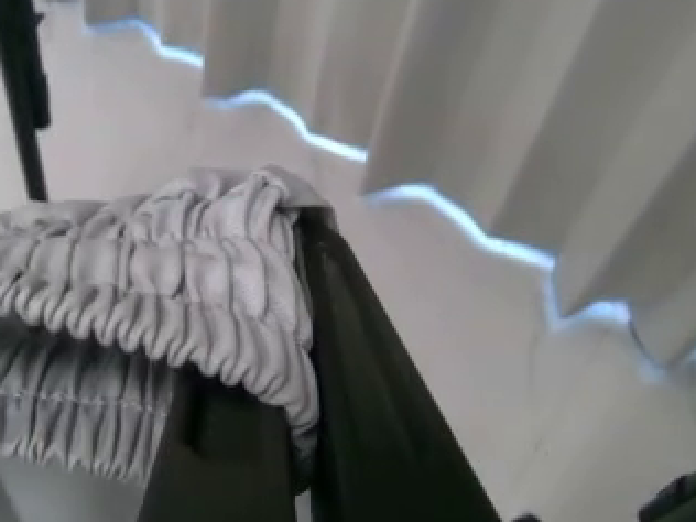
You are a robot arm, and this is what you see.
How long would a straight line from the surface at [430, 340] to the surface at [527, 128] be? 1.2 ft
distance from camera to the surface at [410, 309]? 4.2 ft
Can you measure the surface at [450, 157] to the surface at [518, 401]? 1.5 ft
